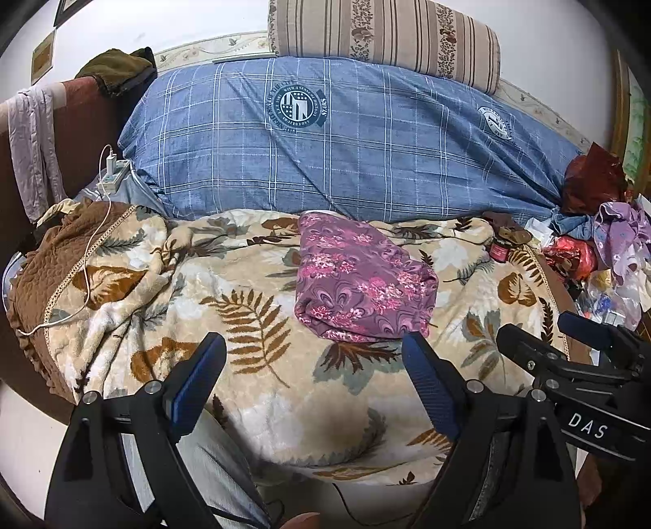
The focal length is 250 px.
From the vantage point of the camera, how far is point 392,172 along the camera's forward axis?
56.2 cm

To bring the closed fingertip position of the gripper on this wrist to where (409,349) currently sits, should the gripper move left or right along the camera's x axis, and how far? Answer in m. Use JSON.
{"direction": "right", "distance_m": 0.046}

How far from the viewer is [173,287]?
411 millimetres

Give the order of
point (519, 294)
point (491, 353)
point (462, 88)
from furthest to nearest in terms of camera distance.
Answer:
point (462, 88)
point (519, 294)
point (491, 353)

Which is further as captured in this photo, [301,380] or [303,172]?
[303,172]

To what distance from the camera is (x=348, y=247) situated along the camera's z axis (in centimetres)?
40.3

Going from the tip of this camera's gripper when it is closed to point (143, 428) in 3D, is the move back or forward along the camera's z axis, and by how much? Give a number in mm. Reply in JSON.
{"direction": "back", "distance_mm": 79}

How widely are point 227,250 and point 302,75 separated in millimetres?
469

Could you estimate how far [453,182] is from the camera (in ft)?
1.812

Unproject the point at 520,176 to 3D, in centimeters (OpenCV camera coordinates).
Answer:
(61.4, -27.1, 52.3)

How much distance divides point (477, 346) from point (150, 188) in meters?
0.833

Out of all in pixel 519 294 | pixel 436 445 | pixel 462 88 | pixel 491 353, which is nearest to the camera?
pixel 436 445

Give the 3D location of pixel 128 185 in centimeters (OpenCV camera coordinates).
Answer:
(-52.9, -23.2, 53.9)

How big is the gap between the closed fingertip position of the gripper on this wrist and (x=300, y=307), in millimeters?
213

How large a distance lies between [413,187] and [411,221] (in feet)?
0.283

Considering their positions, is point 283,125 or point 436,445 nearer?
point 436,445

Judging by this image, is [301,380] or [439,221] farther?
[439,221]

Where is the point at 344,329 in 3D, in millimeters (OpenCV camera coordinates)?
(40, 86, 336)

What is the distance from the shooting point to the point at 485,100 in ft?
1.586

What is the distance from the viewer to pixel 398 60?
0.494 metres

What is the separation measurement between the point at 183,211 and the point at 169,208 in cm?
4.2

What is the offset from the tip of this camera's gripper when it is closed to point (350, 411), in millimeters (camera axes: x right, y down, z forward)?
(45, 145, 143)

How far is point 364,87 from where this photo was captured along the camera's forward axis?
49.0 centimetres

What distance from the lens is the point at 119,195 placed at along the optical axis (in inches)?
20.12

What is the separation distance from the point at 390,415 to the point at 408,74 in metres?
0.749

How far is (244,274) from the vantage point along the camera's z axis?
447 mm

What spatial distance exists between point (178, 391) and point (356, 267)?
30.3cm
